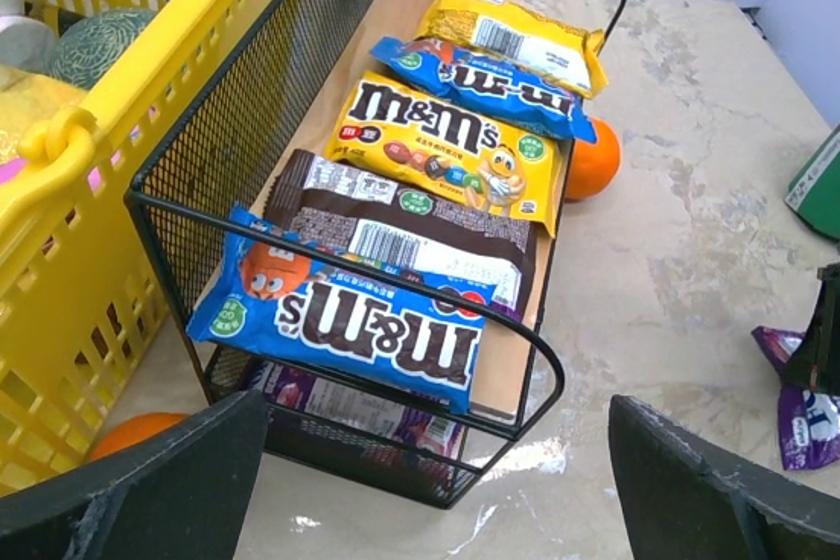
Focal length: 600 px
So if I just push forward from here, do I pass within 3 centimeters of the blue candy bag near (486,84)?

No.

So if I just push forward from here, do I pass within 2.2 centimeters of the yellow packet near (399,133)?

No.

how far is the orange near (595,166) away from the gripper tips
Give it in cm.

Approximately 42.3 centimeters.

